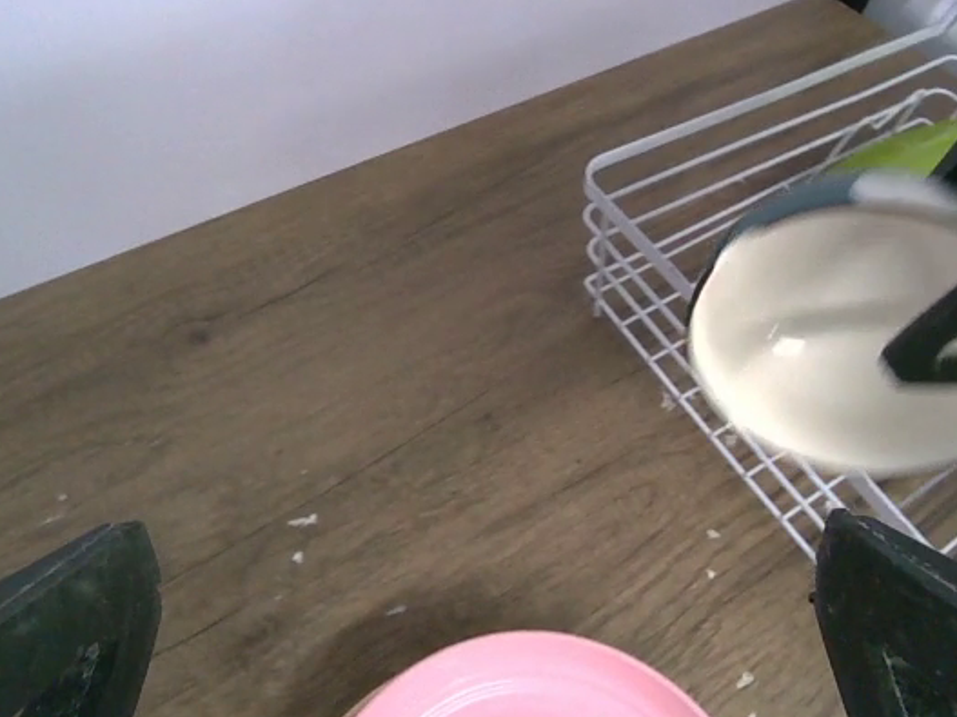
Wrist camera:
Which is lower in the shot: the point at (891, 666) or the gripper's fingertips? the point at (891, 666)
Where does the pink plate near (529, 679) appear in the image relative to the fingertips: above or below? below
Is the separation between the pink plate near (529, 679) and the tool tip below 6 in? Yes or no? no
